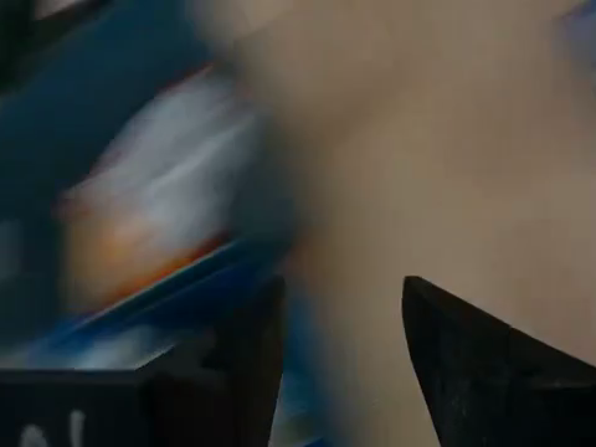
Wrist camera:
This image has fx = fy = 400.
range to point <488, 229> (millimeters):
240
point <488, 229> distance from point <540, 185> (millimeters):
39
point <11, 235> distance from viewpoint (millimeters):
339
range to point <540, 185> (millimeters):
233
point <162, 127> camera distance (millimeters):
321
greater camera distance (point <142, 34>, point <532, 97>):
point <142, 34>
distance point <162, 127> to point <11, 235> (millimeters):
156
point <293, 135> distance to camera (millimeters):
339
